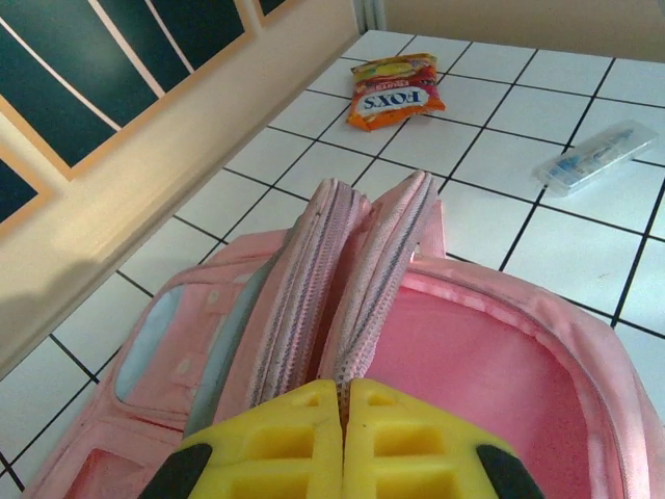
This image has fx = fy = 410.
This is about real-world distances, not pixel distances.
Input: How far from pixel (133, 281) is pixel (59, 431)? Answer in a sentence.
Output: The distance separating pixel (59, 431) and pixel (133, 281) is roughly 0.173 m.
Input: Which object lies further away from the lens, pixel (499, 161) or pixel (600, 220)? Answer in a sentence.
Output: Of the pair pixel (499, 161) and pixel (600, 220), the one farther out is pixel (499, 161).
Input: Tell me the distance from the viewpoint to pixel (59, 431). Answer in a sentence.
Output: The distance between the lens and pixel (59, 431) is 0.394 m.
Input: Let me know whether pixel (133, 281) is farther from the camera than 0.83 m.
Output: No.
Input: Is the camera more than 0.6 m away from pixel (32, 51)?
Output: No.
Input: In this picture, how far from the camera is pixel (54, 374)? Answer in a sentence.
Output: Relative to the camera, pixel (54, 374) sits at a depth of 0.435 m.
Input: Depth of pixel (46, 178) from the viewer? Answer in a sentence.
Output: From the viewpoint of this photo, pixel (46, 178) is 0.449 m away.
